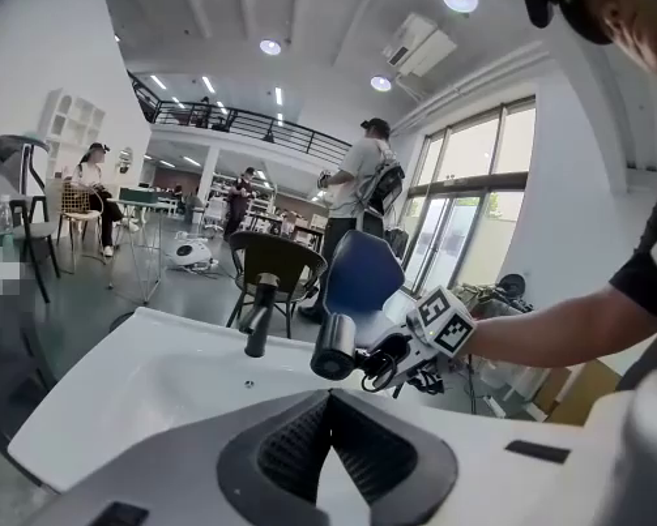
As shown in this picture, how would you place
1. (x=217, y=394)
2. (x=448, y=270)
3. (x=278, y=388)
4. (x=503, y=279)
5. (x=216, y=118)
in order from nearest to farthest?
(x=217, y=394)
(x=278, y=388)
(x=503, y=279)
(x=448, y=270)
(x=216, y=118)

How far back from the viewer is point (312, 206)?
605.8cm

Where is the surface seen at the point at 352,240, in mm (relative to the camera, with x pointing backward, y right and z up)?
(-981, 117, 112)

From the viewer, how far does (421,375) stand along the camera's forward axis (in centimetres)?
26.9

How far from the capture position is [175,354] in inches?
11.82

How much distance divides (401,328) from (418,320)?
58 millimetres

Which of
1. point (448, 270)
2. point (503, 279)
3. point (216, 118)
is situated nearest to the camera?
point (503, 279)

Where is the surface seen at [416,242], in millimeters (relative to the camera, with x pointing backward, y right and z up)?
(-4472, 2062, 521)

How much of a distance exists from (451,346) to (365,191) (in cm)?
131.9

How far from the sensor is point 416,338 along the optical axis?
0.303 m

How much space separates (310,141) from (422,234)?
3.973 meters

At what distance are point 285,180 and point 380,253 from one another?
18.887 feet

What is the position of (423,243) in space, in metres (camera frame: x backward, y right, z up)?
(-4.206, 2.132, 0.469)

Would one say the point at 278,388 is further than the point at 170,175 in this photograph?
No

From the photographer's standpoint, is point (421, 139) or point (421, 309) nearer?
point (421, 309)

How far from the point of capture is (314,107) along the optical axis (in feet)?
16.114

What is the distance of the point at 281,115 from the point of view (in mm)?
5104

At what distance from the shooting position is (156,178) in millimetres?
4650

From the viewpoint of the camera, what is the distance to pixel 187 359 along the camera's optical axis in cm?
30.3

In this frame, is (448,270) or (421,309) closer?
(421,309)

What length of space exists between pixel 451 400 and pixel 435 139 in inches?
235.52

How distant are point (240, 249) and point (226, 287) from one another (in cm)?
115.5

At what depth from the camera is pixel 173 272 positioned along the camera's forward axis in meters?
1.723
